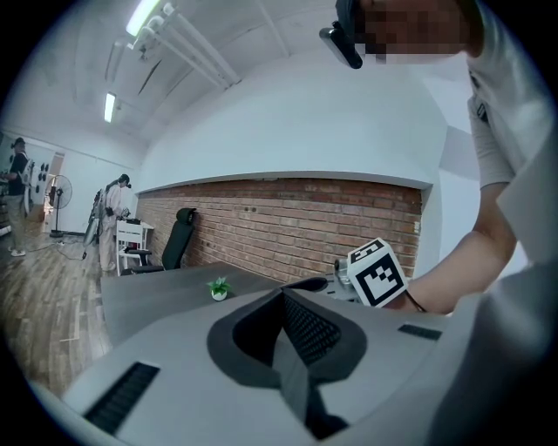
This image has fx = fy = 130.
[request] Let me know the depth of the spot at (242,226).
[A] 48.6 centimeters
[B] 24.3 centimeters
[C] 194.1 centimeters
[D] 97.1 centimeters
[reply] D
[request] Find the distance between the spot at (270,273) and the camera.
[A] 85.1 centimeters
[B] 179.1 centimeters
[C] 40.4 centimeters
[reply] A
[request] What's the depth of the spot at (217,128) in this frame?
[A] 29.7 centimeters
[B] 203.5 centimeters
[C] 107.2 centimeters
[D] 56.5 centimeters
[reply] C
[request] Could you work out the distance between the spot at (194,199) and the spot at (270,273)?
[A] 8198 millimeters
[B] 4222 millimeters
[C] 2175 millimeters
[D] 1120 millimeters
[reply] D
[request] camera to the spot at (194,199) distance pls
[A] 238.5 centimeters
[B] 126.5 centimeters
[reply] B
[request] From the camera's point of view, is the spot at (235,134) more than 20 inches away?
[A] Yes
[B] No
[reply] A
